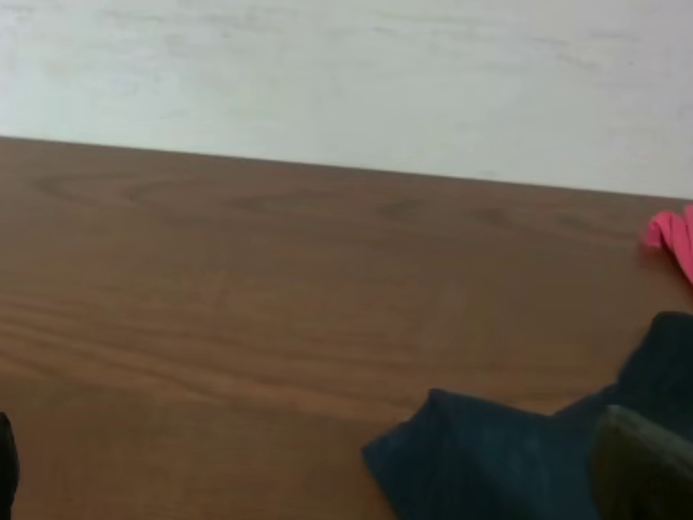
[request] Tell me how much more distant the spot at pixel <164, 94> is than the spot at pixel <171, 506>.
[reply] The depth of the spot at pixel <164, 94> exceeds that of the spot at pixel <171, 506> by 30 centimetres.
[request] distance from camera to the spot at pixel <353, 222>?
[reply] The z-distance from the camera to the spot at pixel <353, 222> is 52 centimetres.
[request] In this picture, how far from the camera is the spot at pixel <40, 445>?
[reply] From the look of it, the spot at pixel <40, 445> is 29 centimetres from the camera.
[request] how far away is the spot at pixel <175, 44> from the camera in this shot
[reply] The camera is separated from the spot at pixel <175, 44> by 54 centimetres.
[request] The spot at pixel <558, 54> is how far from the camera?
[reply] The spot at pixel <558, 54> has a depth from the camera of 54 centimetres.
